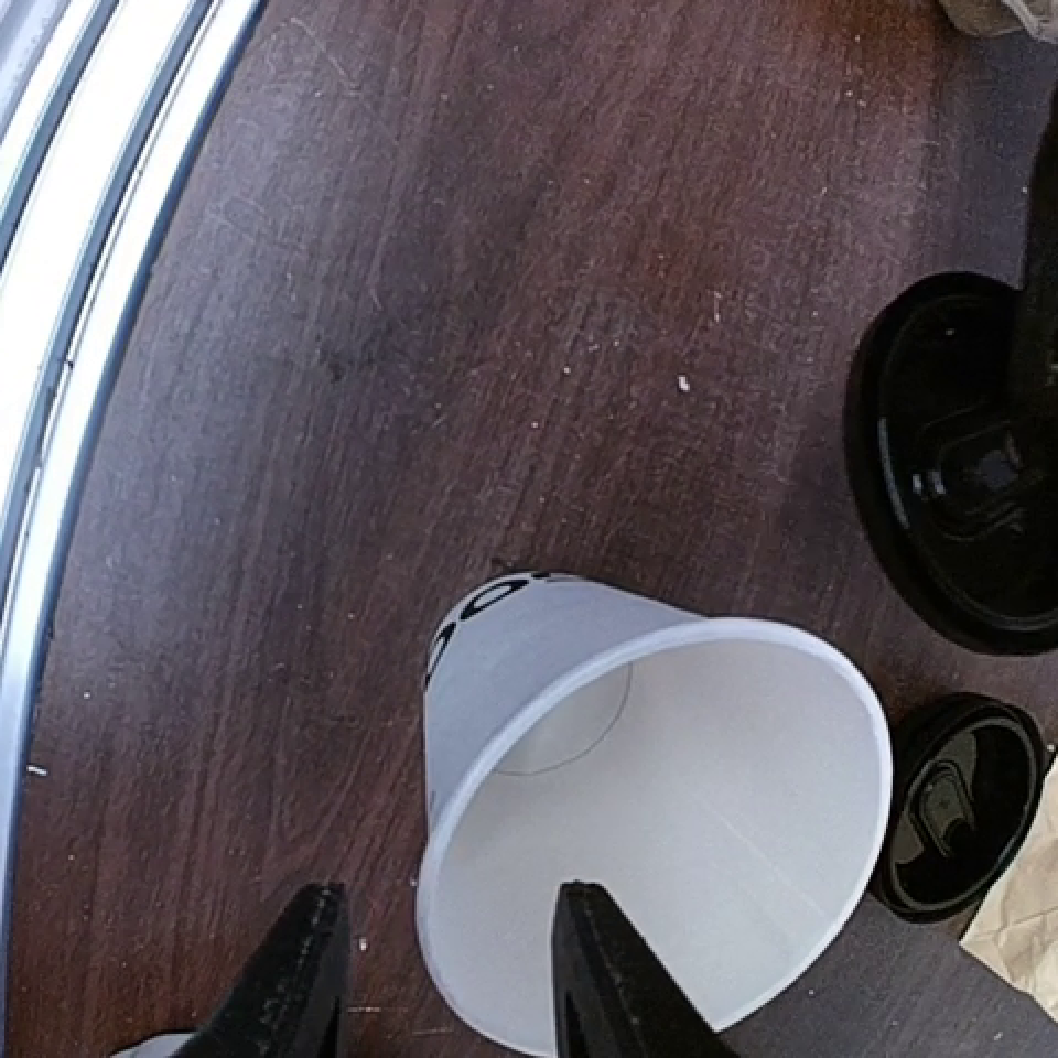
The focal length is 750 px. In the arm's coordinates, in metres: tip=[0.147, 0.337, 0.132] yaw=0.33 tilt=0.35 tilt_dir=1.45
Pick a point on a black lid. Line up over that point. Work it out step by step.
Black lid: at (968, 754)
Where the gripper would land: (381, 677)
Error right in the picture ≈ 0.223 m
Error up in the picture ≈ -0.053 m
Picture right, in the arm's axes = (cos(yaw), sin(yaw)) = (cos(0.33), sin(0.33)) = (0.946, 0.324)
Picture up, in the arm's axes = (-sin(yaw), cos(yaw)) = (-0.324, 0.946)
Move = error right × picture right + error up × picture up = 0.223 × (0.946, 0.324) + (-0.053) × (-0.324, 0.946) = (0.228, 0.022) m
New position = tip + move = (0.147, 0.337) + (0.228, 0.022) = (0.375, 0.359) m
Length of the move = √(0.228² + 0.022²) = 0.229 m
Lined up already (within 0.02 m)? 0.229 ≥ 0.02, so no
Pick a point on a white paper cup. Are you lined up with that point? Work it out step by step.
White paper cup: at (616, 717)
Where the gripper would land: (381, 677)
Error right in the picture ≈ 0.065 m
Error up in the picture ≈ -0.013 m
Picture right, in the arm's axes = (cos(yaw), sin(yaw)) = (cos(0.33), sin(0.33)) = (0.946, 0.324)
Picture up, in the arm's axes = (-sin(yaw), cos(yaw)) = (-0.324, 0.946)
Move = error right × picture right + error up × picture up = 0.065 × (0.946, 0.324) + (-0.013) × (-0.324, 0.946) = (0.066, 0.009) m
New position = tip + move = (0.147, 0.337) + (0.066, 0.009) = (0.213, 0.346) m
Length of the move = √(0.066² + 0.009²) = 0.067 m
Lined up (within 0.02 m)? 0.067 ≥ 0.02, so no
